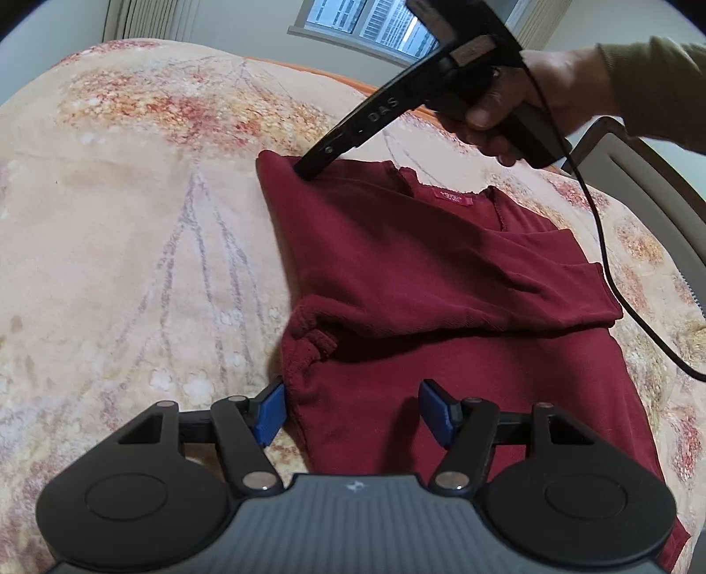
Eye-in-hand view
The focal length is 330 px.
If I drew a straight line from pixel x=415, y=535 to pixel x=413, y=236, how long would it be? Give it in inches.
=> 9.1
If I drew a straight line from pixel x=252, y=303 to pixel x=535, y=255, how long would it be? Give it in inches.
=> 12.5
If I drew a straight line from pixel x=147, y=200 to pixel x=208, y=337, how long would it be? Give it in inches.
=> 4.2
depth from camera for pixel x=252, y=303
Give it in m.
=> 0.163
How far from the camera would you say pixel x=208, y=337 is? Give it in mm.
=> 140
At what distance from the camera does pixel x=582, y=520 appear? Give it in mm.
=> 39
